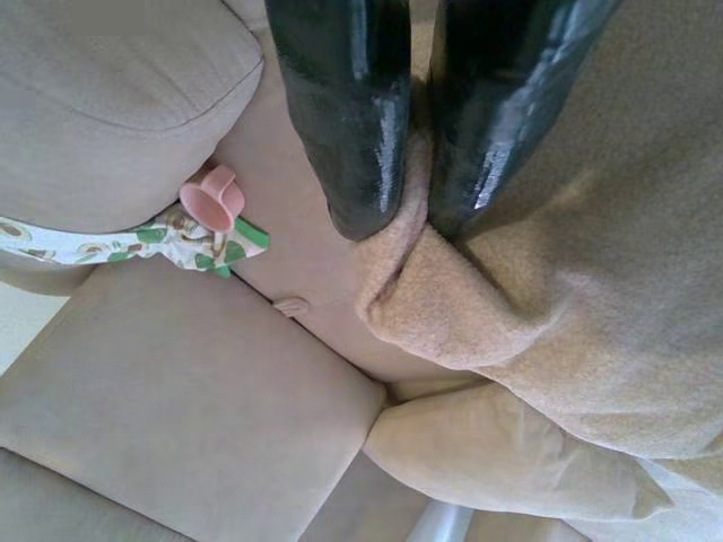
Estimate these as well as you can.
Operator: In this picture, how far from the camera is the green-patterned cloth at (x=124, y=242)? (Unit: metres) Tell me briefly.
Robot: That's 0.560 m.
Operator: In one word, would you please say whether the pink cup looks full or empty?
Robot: Empty
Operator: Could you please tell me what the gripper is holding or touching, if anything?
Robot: A tan fleecy blanket
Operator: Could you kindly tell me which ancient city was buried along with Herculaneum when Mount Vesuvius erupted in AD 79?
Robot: Pompeii
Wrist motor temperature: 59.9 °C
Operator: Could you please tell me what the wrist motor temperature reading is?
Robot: 59.9 °C
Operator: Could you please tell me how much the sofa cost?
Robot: I can't tell from the photo
